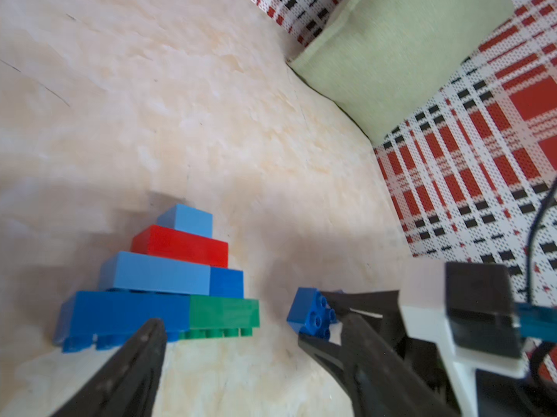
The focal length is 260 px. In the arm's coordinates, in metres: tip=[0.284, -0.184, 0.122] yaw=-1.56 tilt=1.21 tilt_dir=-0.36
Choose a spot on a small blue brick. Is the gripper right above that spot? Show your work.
Small blue brick: at (310, 315)
Spot straight below the gripper: (129, 347)
Error right in the image ≈ 0.123 m
Error up in the image ≈ 0.024 m
Image right, in the arm's axes = (cos(yaw), sin(yaw)) = (cos(-1.56), sin(-1.56)) = (0.011, -1.000)
Image up, in the arm's axes = (-sin(yaw), cos(yaw)) = (1.000, 0.011)
Move = error right × image right + error up × image up = 0.123 × (0.011, -1.000) + 0.024 × (1.000, 0.011) = (0.025, -0.123) m
Target = tip + move = (0.284, -0.184) + (0.025, -0.123) = (0.309, -0.307) m
Distance to move = √(0.025² + (-0.123)²) = 0.126 m
Lined up (within 0.02 m)? 0.126 ≥ 0.02, so no
